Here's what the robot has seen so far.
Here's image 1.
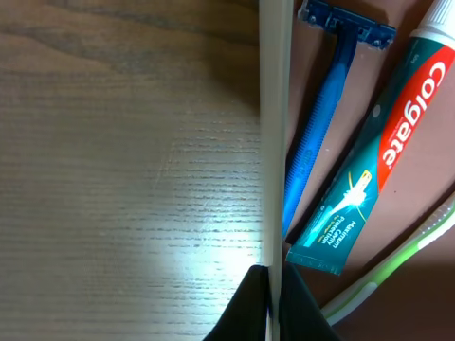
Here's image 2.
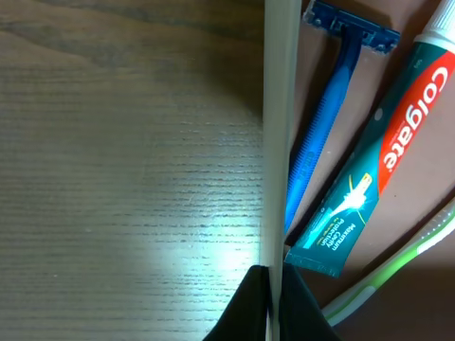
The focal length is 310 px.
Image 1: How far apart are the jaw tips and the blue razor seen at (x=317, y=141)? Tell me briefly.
Distance is 7.5 cm.
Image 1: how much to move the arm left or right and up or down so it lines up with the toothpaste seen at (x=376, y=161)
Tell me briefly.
Shift 5.3 cm to the right and 1.2 cm up.
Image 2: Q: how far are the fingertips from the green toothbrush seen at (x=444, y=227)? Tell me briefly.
Around 12.5 cm, I'd say.
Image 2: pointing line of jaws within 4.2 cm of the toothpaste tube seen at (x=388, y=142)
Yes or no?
No
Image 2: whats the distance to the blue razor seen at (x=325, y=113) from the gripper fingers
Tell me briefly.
Approximately 8.2 cm.
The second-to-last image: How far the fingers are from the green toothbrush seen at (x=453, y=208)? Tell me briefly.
About 12.9 cm.
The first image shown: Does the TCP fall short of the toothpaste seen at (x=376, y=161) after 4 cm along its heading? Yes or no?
Yes
